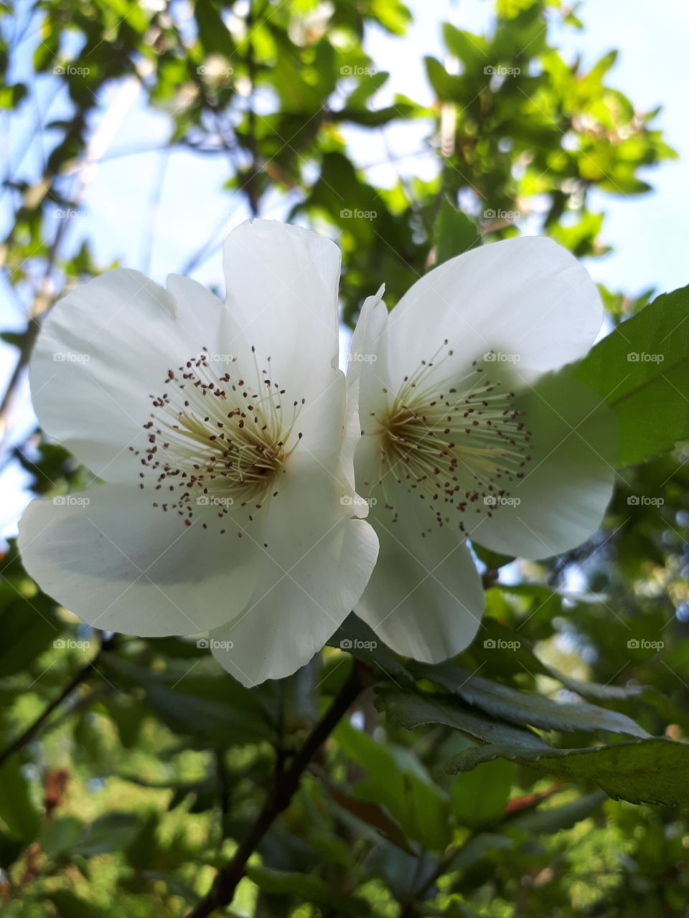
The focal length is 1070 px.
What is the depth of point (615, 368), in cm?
14.6
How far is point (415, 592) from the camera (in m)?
0.151
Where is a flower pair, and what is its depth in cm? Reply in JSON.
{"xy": [313, 445], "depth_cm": 14.3}
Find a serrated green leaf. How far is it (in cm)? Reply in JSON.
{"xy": [525, 704], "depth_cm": 14.0}
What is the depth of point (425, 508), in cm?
15.9
